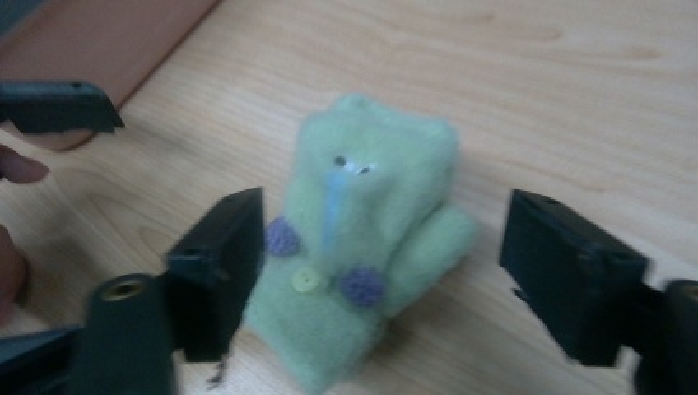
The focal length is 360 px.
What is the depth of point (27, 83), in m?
0.144
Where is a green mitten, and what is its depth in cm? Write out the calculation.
Location: (369, 237)
Edges: (273, 221), (438, 277)
Apparent span = sqrt((438 - 273)^2 + (277 - 221)^2) = 174 px
Physical span ≈ 7.0 cm
Depth = focal length * physical span / apparent span = 360 * 7.0 / 174 = 14.5 cm
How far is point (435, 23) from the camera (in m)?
0.235
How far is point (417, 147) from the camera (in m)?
0.137
